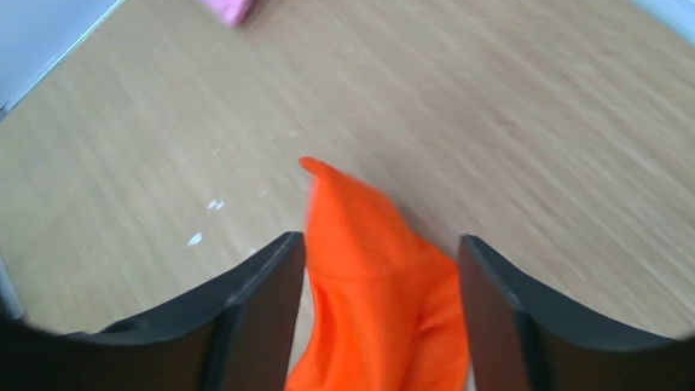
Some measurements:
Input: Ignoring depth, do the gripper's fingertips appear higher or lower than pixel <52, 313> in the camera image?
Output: higher
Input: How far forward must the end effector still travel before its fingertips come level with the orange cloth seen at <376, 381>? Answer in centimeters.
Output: 3.8 cm
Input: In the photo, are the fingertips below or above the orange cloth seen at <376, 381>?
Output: above
